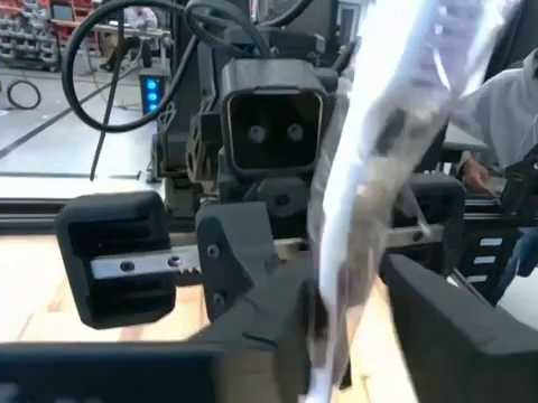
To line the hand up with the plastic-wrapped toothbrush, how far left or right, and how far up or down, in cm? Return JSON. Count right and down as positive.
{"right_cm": 0.9, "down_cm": -5.9}

